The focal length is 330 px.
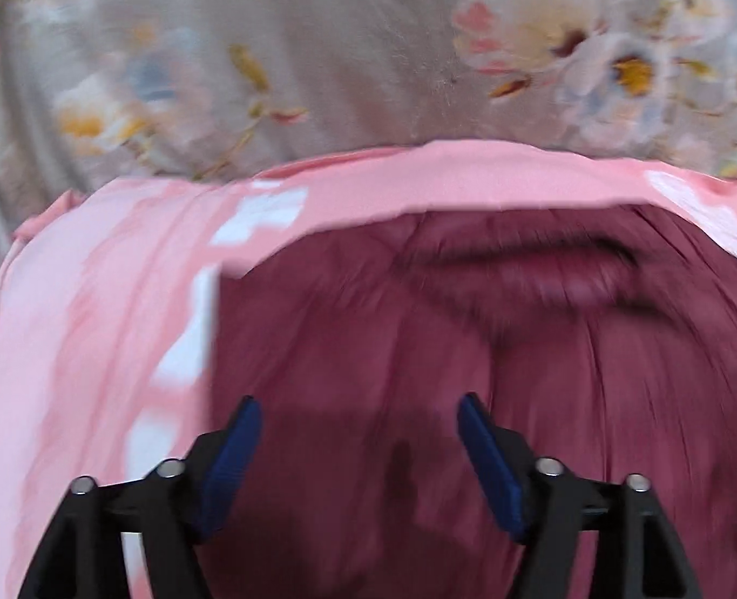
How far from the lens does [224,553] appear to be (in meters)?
0.120

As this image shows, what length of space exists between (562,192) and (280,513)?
37.1 centimetres

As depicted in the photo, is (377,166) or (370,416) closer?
(370,416)

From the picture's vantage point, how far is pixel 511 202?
291mm

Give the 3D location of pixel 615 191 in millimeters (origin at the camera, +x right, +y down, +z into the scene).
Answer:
(299, -135, 308)

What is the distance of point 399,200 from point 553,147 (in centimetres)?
26.8

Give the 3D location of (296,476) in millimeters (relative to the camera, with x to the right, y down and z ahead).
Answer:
(-37, 91, 152)

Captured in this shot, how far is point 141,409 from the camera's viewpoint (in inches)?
7.62

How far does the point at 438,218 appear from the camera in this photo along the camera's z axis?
271 mm

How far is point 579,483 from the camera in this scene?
0.205ft

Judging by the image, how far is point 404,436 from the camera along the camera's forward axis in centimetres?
16.4

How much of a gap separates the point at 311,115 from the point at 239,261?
20.2cm

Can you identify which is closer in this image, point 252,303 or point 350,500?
point 350,500

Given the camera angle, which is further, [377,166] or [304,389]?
[377,166]

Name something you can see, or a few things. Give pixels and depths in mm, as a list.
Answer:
- dark maroon garment [412, 342]: 204 mm

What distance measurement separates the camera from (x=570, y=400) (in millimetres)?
163

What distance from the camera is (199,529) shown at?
57mm

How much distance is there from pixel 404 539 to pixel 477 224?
0.759 ft
